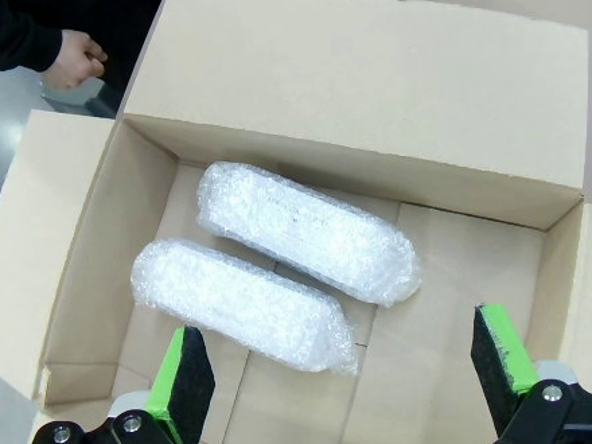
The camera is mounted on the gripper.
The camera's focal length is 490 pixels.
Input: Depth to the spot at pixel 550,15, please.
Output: 40.8 cm from the camera.
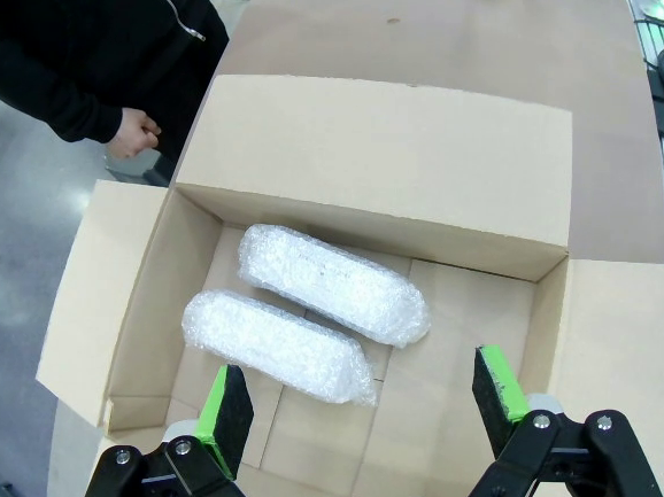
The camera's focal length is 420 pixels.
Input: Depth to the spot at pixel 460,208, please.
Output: 29.9 cm from the camera.
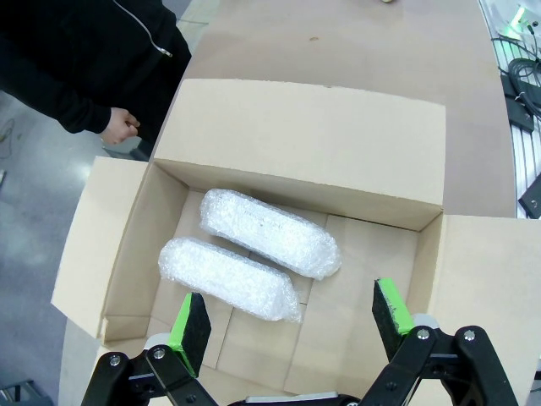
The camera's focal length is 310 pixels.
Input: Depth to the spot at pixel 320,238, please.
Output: 31.5 cm from the camera.
